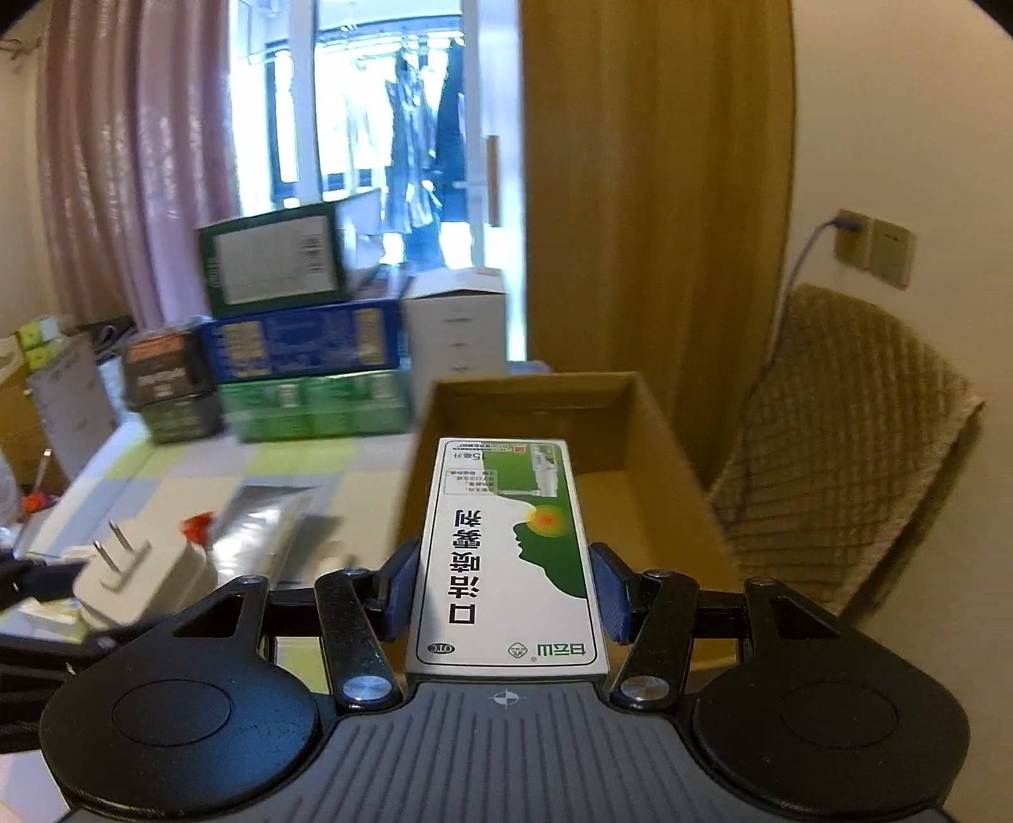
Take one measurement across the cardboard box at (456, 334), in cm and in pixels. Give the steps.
True size ≈ 12.3 cm
Edges: (408, 341), (505, 329)
Size in pixels = √((505 − 408)² + (341 − 329)²) = 98 px
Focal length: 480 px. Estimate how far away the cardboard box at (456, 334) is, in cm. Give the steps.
Distance from the camera = focal length × true size ÷ size in pixels = 480 × 12.3 ÷ 98 = 60.2 cm
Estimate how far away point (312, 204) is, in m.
0.47
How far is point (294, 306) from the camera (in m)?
0.53
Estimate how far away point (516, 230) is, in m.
0.75
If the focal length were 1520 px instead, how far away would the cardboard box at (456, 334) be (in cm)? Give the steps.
Distance from the camera = focal length × true size ÷ size in pixels = 1520 × 12.3 ÷ 98 = 190.8 cm
